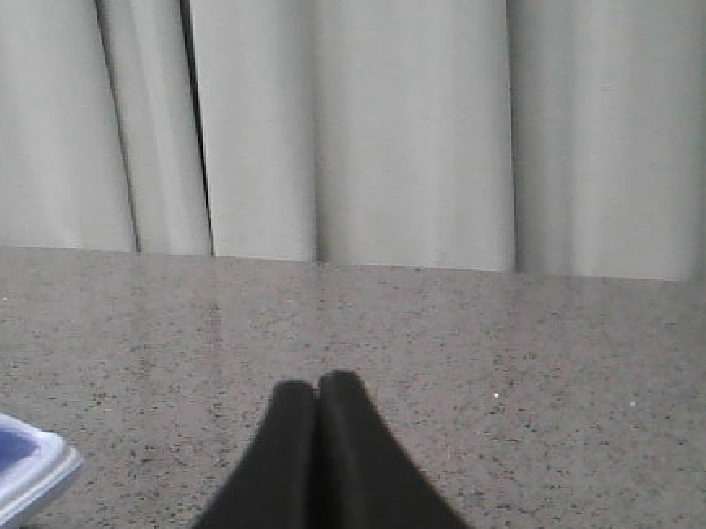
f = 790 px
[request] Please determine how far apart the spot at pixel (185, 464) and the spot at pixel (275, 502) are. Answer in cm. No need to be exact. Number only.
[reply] 34
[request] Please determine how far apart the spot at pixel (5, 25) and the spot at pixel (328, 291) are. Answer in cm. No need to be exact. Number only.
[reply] 38
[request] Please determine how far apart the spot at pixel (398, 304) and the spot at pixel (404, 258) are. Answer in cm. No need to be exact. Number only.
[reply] 9
